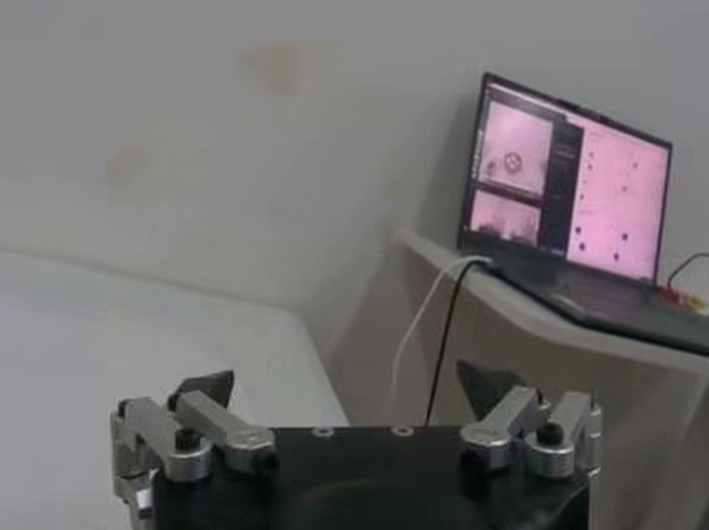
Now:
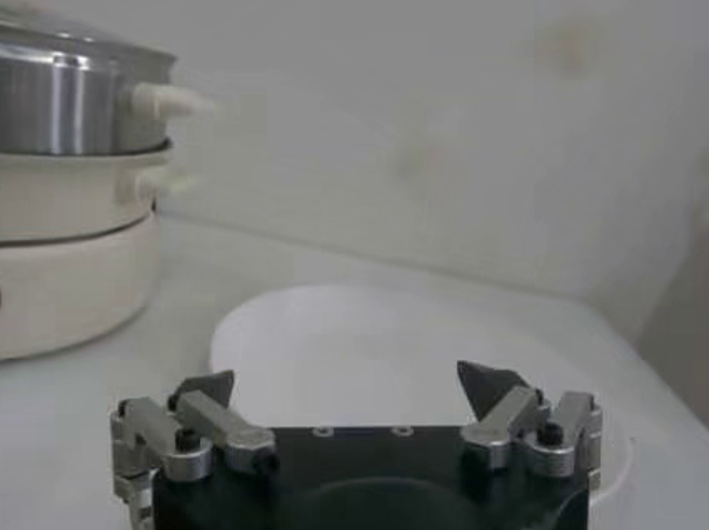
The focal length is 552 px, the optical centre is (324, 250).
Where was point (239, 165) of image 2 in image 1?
out of view
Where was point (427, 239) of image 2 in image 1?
[138, 246]
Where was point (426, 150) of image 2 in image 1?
[136, 156]
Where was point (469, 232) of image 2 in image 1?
[181, 241]
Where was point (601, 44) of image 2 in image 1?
[305, 71]
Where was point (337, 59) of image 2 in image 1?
[38, 49]
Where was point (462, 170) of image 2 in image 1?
[174, 179]
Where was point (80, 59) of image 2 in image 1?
out of view
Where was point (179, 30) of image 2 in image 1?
out of view
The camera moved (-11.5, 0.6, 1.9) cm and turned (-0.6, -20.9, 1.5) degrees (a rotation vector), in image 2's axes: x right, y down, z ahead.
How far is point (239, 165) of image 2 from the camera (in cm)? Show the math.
Match in image 1: out of view, so can't triangulate
Estimated depth ≈ 77.5 cm
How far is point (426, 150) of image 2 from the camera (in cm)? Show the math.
Match in image 1: (136, 156)
Lens distortion: small
Without the rotation = (136, 156) rotated by (0.6, 20.9, -1.5) degrees = (342, 157)
Shift in x = 342 - 426 = -84 px
Pixels from centre = 342 - 324 = 18 px
Depth = (focal length · move right - pixels from centre · move ahead) / shift = (552 · (-11.5) - 18 · 1.9) / (-84) = (-6348 - 34.2) / (-84) = -6382.2 / (-84) = 76.0 cm
